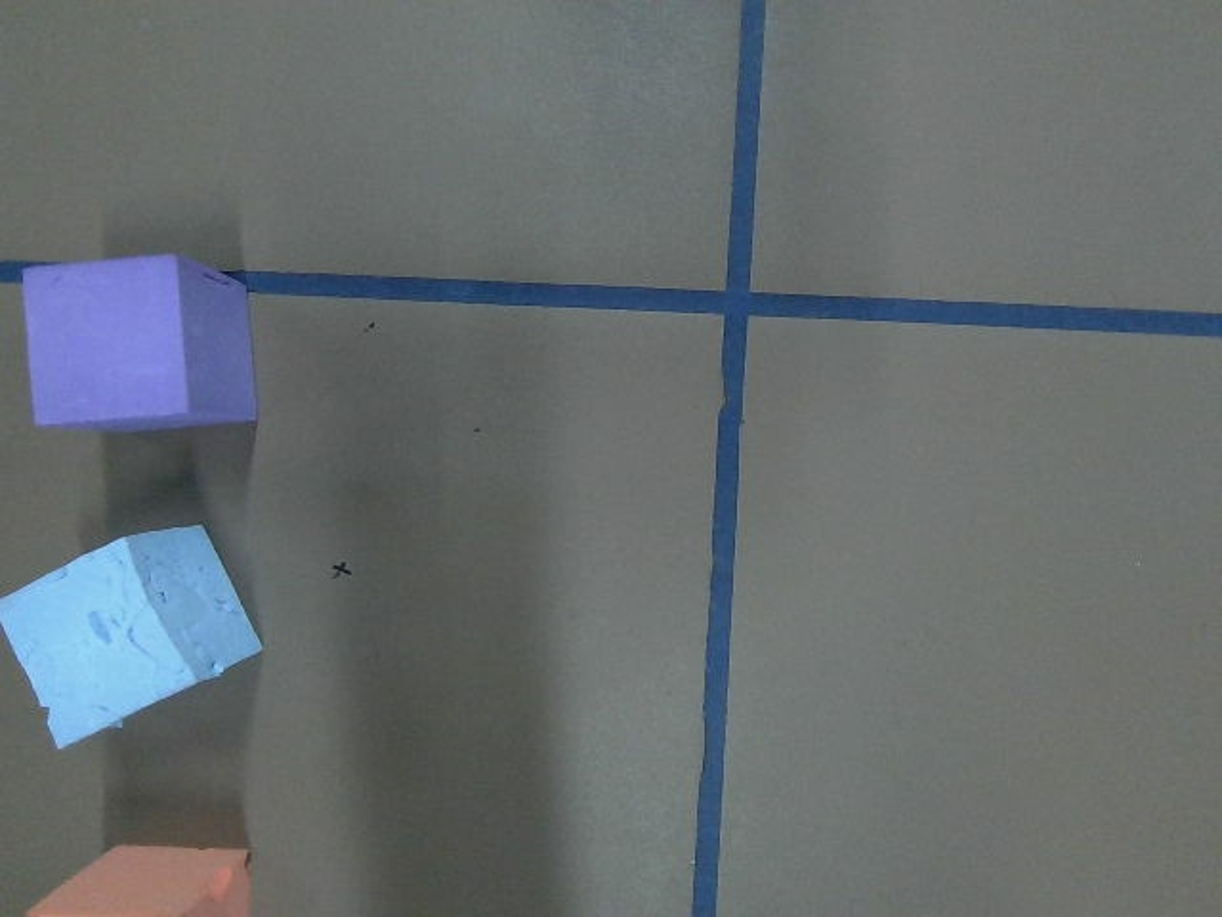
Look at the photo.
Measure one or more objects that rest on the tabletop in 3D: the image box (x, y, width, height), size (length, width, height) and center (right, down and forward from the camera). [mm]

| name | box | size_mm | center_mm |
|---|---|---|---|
| purple cube | [23, 254, 235, 178] | [63, 62, 60] | [-184, -42, 355] |

